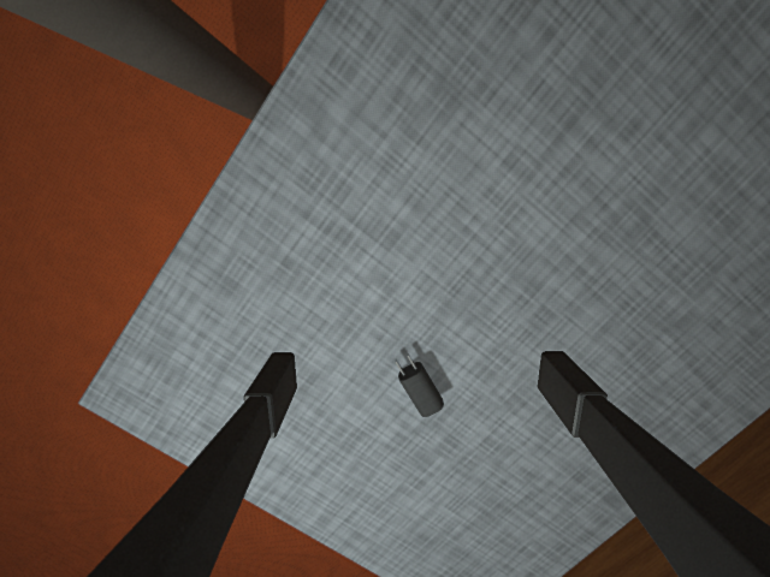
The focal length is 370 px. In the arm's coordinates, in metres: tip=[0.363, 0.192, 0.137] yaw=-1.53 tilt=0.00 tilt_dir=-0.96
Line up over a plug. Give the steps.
Plug: at (420, 388)
Going straight down, the gripper lands at: (398, 254)
Error right in the picture ~ 0.020 m
Error up in the picture ~ -0.121 m
Picture right, in the arm's axes = (cos(yaw), sin(yaw)) = (cos(-1.53), sin(-1.53)) = (0.041, -0.999)
Picture up, in the arm's axes = (-sin(yaw), cos(yaw)) = (0.999, 0.041)
Move = error right * picture right + error up * picture up = 0.020 * (0.041, -0.999) + (-0.121) * (0.999, 0.041) = (-0.120, -0.025) m
Target = tip + move = (0.363, 0.192) + (-0.120, -0.025) = (0.243, 0.167) m
Length of the move = sqrt((-0.120)**2 + (-0.025)**2) = 0.123 m
Lined up before the move (within 0.02 m)? 0.123 >= 0.02, so no
